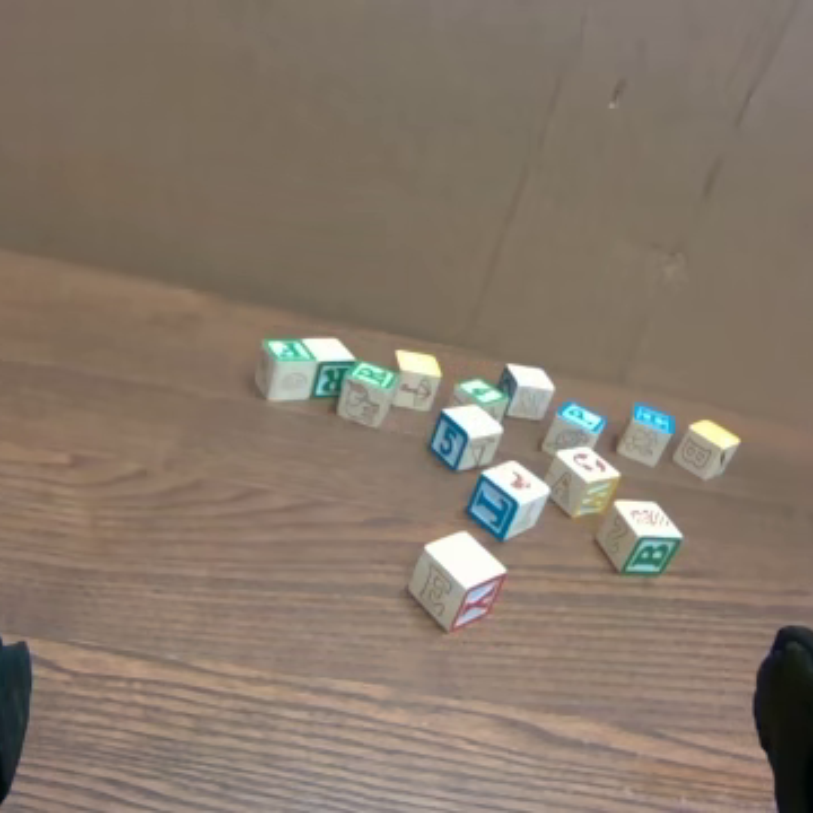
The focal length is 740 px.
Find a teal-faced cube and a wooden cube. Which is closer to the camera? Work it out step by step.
Teal-faced cube: pixel (371, 382), depth ≈ 47.9 cm
Wooden cube: pixel (637, 538), depth ≈ 40.6 cm
Comparison: 40.6 < 47.9
Closer: wooden cube
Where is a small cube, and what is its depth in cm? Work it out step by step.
Pixel: (457, 583)
Edges: (427, 609), (485, 552)
Apparent size = √((485 − 427)² + (609 − 552)²) = 81 px
Real size ≈ 3.9 cm
Depth = focal length × real size ÷ apparent size = 740 × 3.9 ÷ 81 = 35.6 cm
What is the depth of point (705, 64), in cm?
53.8
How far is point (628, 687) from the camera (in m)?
0.343
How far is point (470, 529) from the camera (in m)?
0.420
